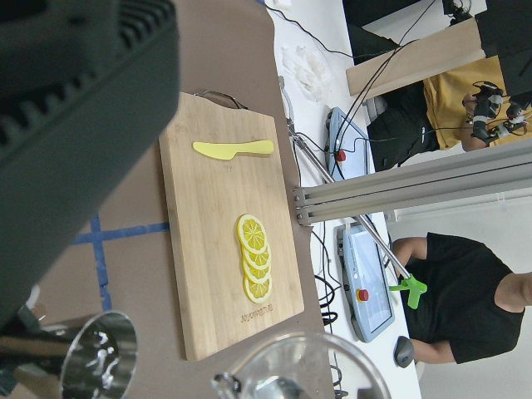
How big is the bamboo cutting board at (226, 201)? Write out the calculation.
True span ≈ 32.2 cm
Endpoints: (214, 104), (245, 337)
Apparent span = √((245 - 214)² + (337 - 104)²) = 235 px
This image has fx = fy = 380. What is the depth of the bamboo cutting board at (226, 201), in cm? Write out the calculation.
Depth = focal length · true span / apparent span = 380 · 32.2 / 235 = 52.1 cm
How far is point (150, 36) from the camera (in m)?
0.083
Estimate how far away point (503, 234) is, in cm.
217.0
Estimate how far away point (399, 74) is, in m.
1.191
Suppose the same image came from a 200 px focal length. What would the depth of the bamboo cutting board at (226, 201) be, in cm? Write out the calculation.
Depth = focal length · true span / apparent span = 200 · 32.2 / 235 = 27.4 cm
